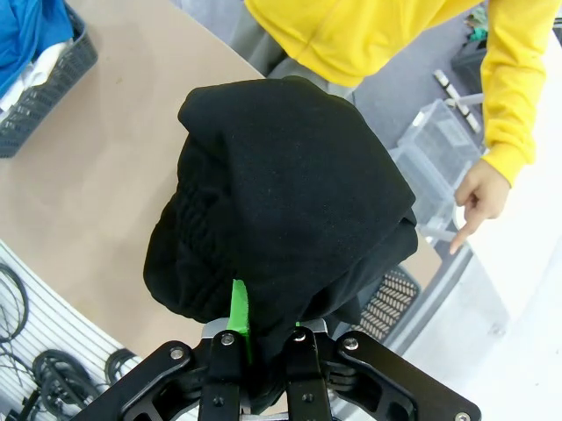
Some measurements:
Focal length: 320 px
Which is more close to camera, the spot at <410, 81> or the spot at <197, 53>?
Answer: spot at <197, 53>
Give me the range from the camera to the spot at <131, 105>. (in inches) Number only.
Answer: 20.5
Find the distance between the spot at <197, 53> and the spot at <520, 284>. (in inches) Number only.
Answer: 46.1
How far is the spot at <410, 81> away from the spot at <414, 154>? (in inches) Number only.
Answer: 19.4
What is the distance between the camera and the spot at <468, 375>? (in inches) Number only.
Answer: 50.7
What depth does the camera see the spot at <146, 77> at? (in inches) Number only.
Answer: 20.5
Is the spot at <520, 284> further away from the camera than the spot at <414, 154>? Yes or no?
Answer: no
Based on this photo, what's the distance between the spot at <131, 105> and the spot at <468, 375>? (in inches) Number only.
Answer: 69.6
